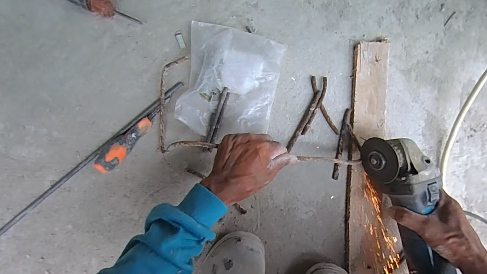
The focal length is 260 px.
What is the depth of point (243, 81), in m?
0.44
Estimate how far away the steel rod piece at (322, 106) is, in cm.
48.1
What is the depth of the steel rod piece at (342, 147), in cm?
47.5
